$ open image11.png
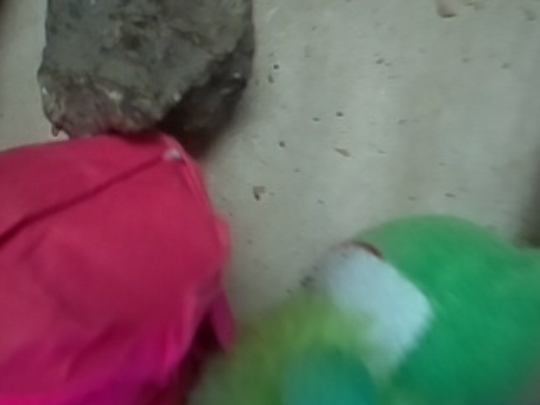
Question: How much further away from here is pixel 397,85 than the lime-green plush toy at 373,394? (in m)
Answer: 0.039

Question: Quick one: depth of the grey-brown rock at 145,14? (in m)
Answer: 0.082

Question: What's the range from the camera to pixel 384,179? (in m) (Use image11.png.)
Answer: 0.107

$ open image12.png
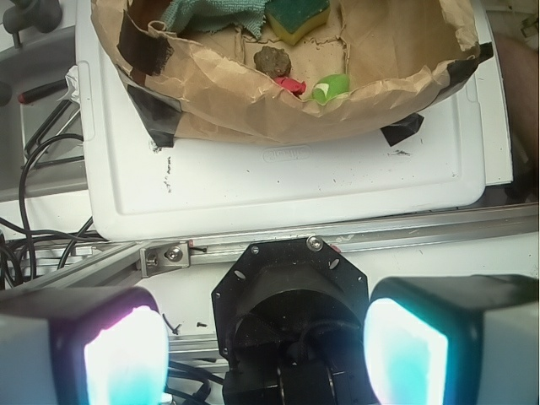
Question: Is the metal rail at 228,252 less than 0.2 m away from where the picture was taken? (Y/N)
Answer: N.

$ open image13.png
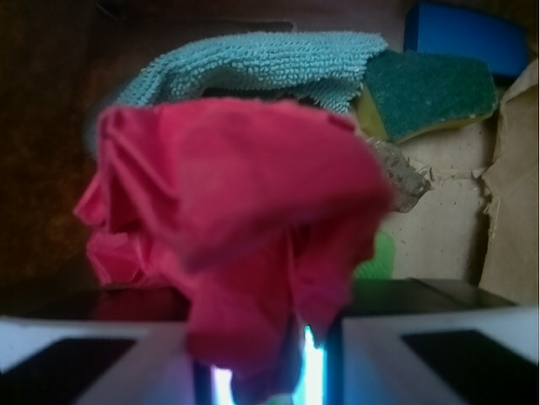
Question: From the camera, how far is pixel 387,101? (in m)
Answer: 0.116

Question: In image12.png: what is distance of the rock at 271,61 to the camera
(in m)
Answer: 0.251

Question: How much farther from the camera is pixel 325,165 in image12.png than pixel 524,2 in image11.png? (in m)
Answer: 0.157

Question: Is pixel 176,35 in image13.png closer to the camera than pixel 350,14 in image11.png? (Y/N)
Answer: N.

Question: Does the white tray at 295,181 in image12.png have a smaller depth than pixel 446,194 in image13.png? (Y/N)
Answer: N.

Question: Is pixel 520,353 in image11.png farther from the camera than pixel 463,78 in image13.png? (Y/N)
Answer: N.

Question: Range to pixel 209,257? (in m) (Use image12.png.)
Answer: 0.274

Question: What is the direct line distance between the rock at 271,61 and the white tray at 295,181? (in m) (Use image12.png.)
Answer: 0.112

